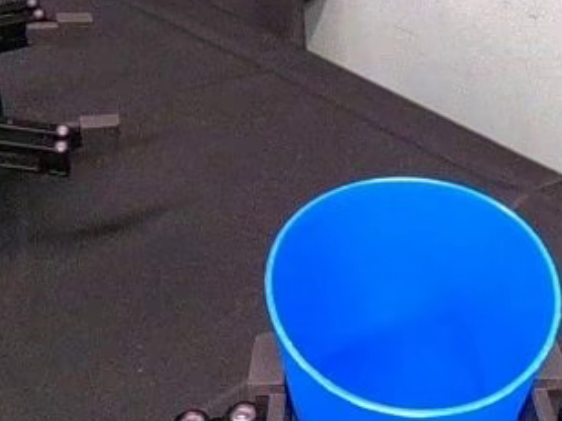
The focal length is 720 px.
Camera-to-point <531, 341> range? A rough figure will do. From where the picture was taken, point <531, 341> is about 16 centimetres away.
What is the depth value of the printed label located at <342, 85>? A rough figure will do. There isn't a printed label in this view.
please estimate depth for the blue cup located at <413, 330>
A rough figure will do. The distance from the camera to the blue cup located at <413, 330> is 19 centimetres.
